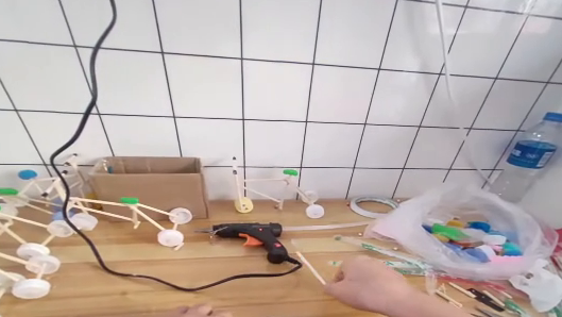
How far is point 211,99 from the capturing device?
556 millimetres

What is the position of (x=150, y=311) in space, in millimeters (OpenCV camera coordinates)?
(-143, 210, 320)

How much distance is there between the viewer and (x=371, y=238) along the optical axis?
1.619 ft

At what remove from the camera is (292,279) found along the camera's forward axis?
405mm

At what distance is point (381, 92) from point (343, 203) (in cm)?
24.5

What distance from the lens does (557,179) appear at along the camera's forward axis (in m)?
0.588

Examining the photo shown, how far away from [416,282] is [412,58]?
43.4 centimetres

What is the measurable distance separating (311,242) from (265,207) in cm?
16.1

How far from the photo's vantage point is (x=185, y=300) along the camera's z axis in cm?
34.1

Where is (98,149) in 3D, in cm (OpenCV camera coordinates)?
(-27.8, -1.2, 56.7)

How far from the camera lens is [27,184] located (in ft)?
1.769

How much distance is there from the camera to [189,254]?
0.440m

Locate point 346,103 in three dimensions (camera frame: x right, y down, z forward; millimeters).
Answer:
(105, -108, 587)

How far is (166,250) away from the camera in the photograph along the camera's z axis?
0.452 m

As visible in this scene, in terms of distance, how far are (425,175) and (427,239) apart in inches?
11.63

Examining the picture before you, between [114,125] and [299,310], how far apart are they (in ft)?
1.468

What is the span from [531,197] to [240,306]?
1.976 ft

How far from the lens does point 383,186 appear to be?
66.8cm
